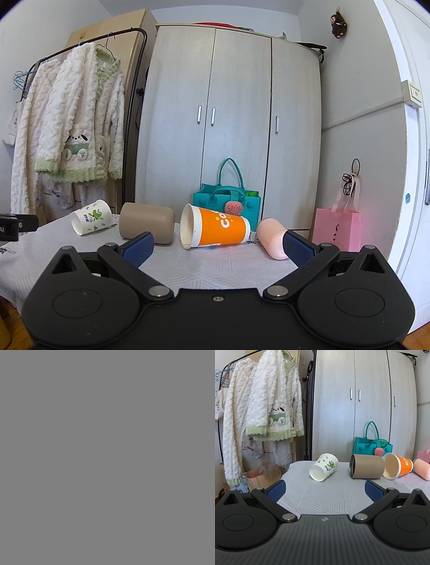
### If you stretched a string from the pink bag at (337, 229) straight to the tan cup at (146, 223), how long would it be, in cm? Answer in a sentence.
From the pink bag at (337, 229) to the tan cup at (146, 223) it is 80.2 cm.

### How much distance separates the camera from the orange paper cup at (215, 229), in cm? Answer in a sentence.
From where the picture was taken, the orange paper cup at (215, 229) is about 37.3 cm away.

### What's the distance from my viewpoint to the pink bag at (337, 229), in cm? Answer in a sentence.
The camera sees the pink bag at (337, 229) at a depth of 77.2 cm.

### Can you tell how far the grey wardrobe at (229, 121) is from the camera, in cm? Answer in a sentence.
The depth of the grey wardrobe at (229, 121) is 100.4 cm.

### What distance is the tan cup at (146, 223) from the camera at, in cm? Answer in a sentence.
The distance from the camera to the tan cup at (146, 223) is 35.4 cm.

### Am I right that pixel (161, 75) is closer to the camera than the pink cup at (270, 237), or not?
nope

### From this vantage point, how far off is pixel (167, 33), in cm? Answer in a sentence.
The range from the camera to pixel (167, 33) is 88.7 cm.

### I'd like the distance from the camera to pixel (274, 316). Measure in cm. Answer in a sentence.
Relative to the camera, pixel (274, 316) sits at a depth of 4.4 cm.

